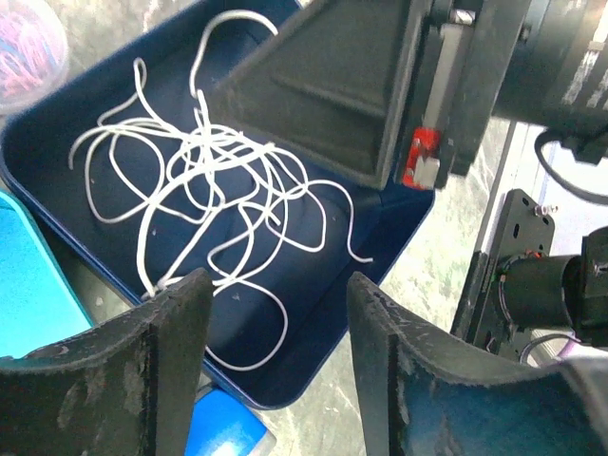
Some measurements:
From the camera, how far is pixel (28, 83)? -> 7.1 in
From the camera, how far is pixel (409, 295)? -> 12.9 in
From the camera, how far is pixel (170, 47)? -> 9.4 in
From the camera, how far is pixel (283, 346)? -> 10.5 in
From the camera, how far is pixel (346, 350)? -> 11.5 in
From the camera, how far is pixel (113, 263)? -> 8.8 in
